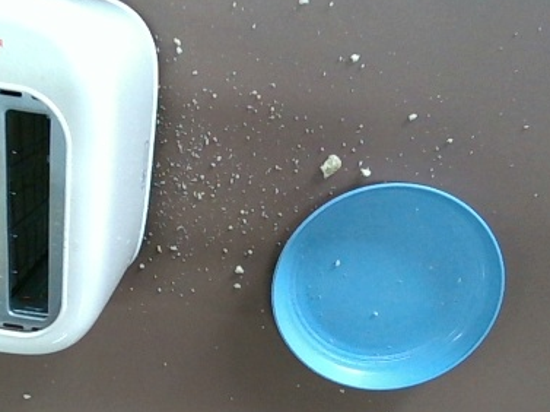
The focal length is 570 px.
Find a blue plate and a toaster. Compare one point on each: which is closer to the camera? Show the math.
Blue plate: pixel (390, 278), depth: about 50.1 cm
Toaster: pixel (53, 66), depth: about 29.5 cm
Comparison: 29.5 < 50.1
Answer: toaster
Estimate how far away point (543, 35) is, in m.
0.423
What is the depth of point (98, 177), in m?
0.325
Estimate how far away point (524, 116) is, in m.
0.447
